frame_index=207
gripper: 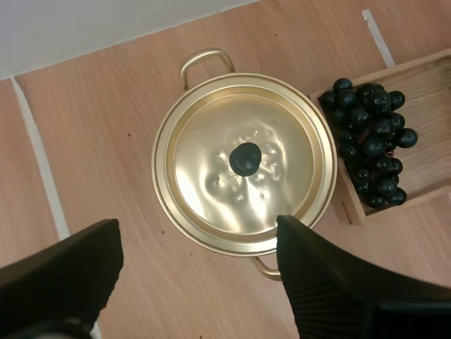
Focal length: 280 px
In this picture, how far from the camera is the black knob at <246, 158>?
229 millimeters
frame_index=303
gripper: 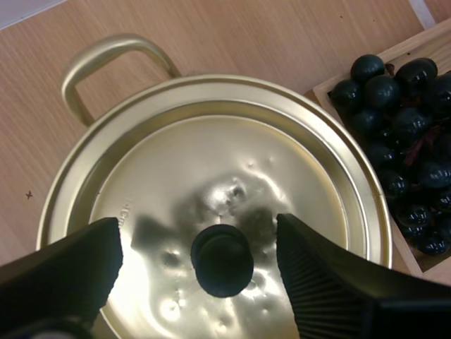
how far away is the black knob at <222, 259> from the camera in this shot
107 millimeters
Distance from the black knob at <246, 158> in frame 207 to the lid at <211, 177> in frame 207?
43 millimeters
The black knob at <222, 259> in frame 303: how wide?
23 millimeters
